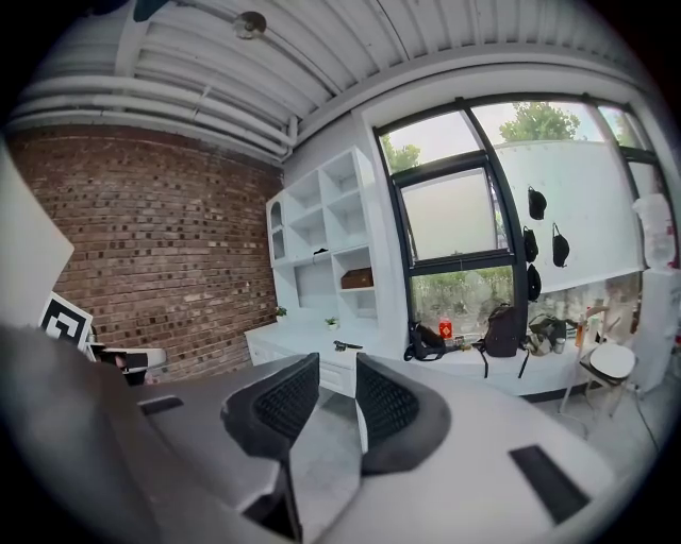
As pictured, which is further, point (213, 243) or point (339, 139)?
point (339, 139)

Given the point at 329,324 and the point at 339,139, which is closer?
the point at 329,324

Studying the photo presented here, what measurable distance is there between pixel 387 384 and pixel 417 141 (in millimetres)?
1870

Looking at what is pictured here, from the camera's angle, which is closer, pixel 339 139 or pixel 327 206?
pixel 327 206

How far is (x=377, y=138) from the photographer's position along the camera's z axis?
1.290 meters

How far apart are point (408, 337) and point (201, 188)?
2.116 metres

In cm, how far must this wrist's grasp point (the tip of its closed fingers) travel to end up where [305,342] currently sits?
82.0

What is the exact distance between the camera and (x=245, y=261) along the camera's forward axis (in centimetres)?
131.7

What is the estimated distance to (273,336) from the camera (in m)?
1.003

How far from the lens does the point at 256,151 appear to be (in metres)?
1.287

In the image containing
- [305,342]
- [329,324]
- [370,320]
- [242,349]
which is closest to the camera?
[305,342]

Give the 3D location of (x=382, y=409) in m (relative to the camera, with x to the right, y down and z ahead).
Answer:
(0.023, 0.072, 0.070)

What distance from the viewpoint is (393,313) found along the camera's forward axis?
96.8cm

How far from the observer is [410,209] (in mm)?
1331

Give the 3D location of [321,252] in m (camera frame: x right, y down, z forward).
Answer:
(-0.120, -0.158, 1.075)

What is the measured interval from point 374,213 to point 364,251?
0.793ft

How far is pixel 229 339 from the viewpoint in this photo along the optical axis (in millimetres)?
1110

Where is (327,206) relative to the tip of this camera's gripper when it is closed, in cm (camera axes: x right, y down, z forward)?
(-7.5, -51.2, 90.8)

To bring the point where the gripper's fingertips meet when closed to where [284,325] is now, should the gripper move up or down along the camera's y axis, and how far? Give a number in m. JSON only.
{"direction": "down", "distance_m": 0.351}

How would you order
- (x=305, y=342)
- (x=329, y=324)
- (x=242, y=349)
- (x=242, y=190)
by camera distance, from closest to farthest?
(x=305, y=342) < (x=329, y=324) < (x=242, y=349) < (x=242, y=190)

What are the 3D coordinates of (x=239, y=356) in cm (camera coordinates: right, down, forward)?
(-84.5, 68.7, 115.3)

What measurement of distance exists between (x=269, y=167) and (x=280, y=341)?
1858 mm

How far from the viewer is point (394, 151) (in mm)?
1312

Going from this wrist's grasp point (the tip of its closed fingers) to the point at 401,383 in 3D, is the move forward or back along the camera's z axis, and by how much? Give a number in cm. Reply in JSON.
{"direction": "back", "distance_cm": 4.2}

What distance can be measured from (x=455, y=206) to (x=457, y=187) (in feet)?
0.571

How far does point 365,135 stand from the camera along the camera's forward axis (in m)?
1.134

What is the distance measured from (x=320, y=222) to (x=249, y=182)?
3.005ft
